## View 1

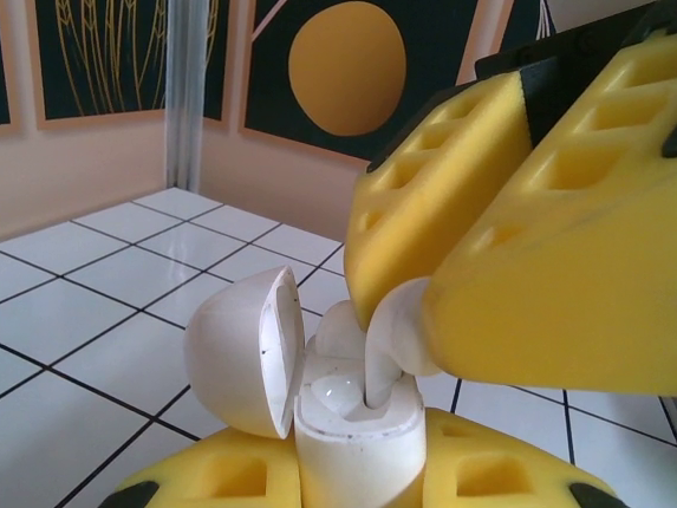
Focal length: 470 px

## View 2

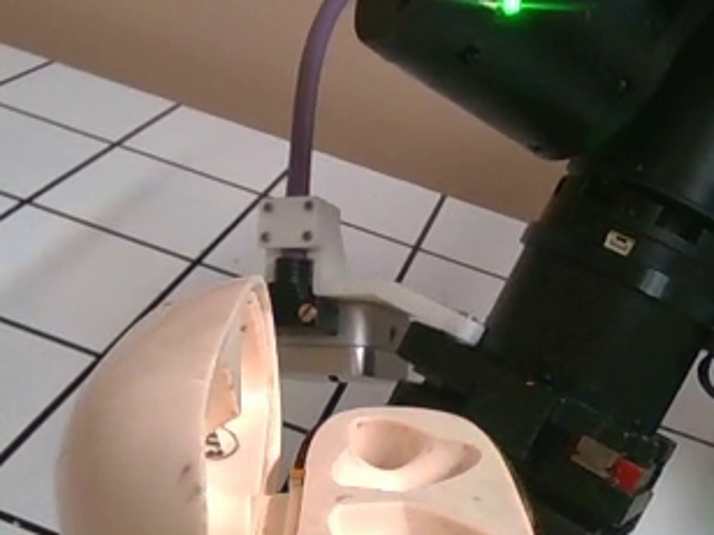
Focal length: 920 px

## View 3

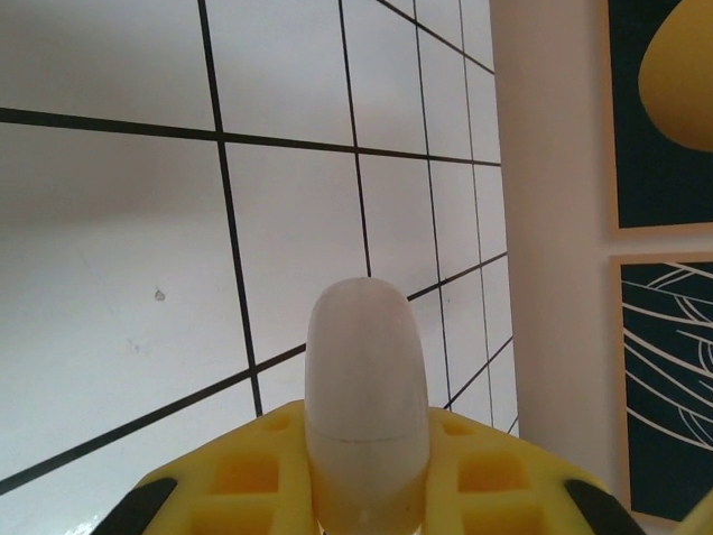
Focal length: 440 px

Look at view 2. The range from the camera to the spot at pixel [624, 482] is 21.6 cm.
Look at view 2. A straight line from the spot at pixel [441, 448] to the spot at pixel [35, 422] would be 30.4 cm long.
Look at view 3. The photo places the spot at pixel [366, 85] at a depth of 27.4 cm.
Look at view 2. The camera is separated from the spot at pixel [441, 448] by 8.8 cm.
